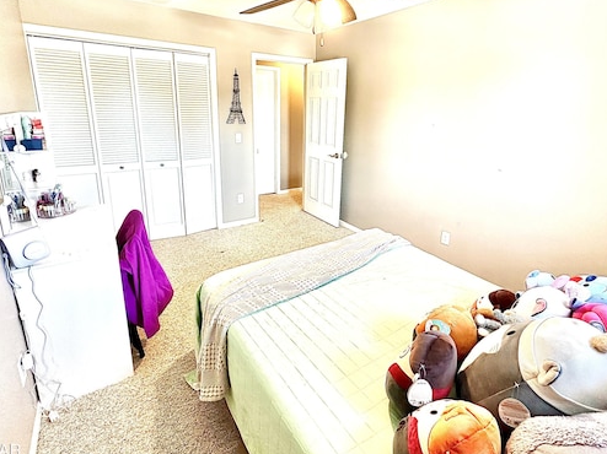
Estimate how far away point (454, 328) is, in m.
1.022
